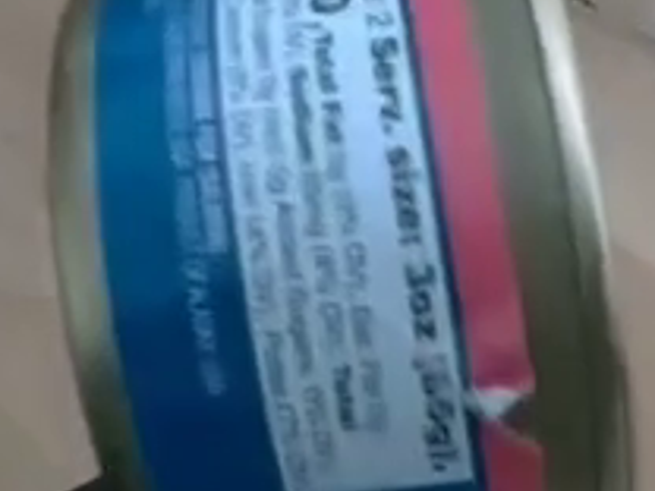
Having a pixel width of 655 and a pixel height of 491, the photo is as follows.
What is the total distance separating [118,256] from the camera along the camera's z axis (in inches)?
3.26

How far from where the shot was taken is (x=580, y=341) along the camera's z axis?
7.9 centimetres

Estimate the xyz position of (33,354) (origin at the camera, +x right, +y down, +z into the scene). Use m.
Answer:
(-0.047, 0.018, 0.169)

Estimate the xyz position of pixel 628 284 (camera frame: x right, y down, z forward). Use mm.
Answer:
(51, 7, 168)

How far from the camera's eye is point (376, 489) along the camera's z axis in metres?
0.082

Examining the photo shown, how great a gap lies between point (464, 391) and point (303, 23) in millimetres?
33

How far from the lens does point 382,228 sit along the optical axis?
0.262 feet

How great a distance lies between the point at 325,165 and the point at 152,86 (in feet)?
0.055

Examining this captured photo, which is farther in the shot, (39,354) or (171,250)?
(39,354)

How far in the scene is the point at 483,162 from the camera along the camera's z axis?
80mm

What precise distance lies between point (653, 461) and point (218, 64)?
0.323ft

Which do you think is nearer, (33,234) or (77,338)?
(77,338)

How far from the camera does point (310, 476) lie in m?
0.082

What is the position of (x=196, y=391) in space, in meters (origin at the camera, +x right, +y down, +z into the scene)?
(-0.010, 0.012, 0.082)

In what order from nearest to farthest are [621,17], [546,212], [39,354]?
[546,212]
[39,354]
[621,17]

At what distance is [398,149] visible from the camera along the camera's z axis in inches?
3.18

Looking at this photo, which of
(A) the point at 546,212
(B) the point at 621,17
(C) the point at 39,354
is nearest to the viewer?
(A) the point at 546,212

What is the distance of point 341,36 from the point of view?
3.38 inches

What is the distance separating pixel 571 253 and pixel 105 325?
0.037 metres

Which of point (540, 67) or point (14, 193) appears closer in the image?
point (540, 67)

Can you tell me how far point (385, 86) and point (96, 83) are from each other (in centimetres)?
2.5

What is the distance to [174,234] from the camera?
0.269 feet
